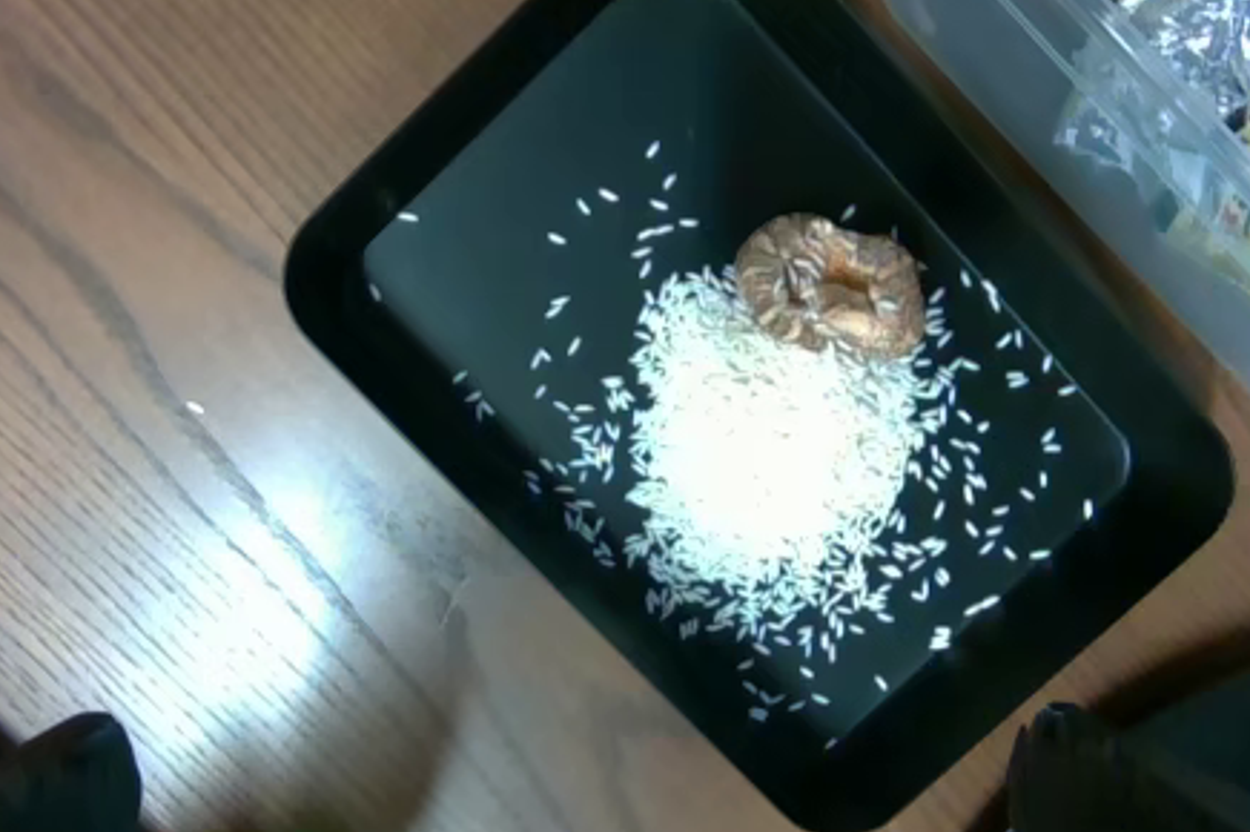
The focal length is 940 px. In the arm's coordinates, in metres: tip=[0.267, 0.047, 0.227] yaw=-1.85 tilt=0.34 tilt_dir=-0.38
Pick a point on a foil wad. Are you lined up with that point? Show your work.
Foil wad: at (1211, 1)
Where the gripper would land: (551, 448)
Error right in the picture ≈ 0.207 m
Error up in the picture ≈ 0.147 m
Picture right, in the arm's axes = (cos(yaw), sin(yaw)) = (cos(-1.85), sin(-1.85)) = (-0.276, -0.961)
Picture up, in the arm's axes = (-sin(yaw), cos(yaw)) = (0.961, -0.276)
Move = error right · picture right + error up · picture up = 0.207 · (-0.276, -0.961) + 0.147 · (0.961, -0.276) = (0.084, -0.239) m
New position = tip + move = (0.267, 0.047) + (0.084, -0.239) = (0.351, -0.192) m
Distance to move = √(0.084² + (-0.239)²) = 0.253 m
Lined up (within 0.02 m)? 0.253 ≥ 0.02, so no
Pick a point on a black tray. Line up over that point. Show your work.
Black tray: at (689, 50)
Where the gripper would land: (551, 448)
Error right in the picture ≈ 0.046 m
Error up in the picture ≈ 0.135 m
Picture right, in the arm's axes = (cos(yaw), sin(yaw)) = (cos(-1.85), sin(-1.85)) = (-0.276, -0.961)
Picture up, in the arm's axes = (-sin(yaw), cos(yaw)) = (0.961, -0.276)
Move = error right · picture right + error up · picture up = 0.046 · (-0.276, -0.961) + 0.135 · (0.961, -0.276) = (0.117, -0.081) m
New position = tip + move = (0.267, 0.047) + (0.117, -0.081) = (0.384, -0.034) m
Distance to move = √(0.117² + (-0.081)²) = 0.142 m
Already lined up (within 0.02 m)? 0.142 ≥ 0.02, so no
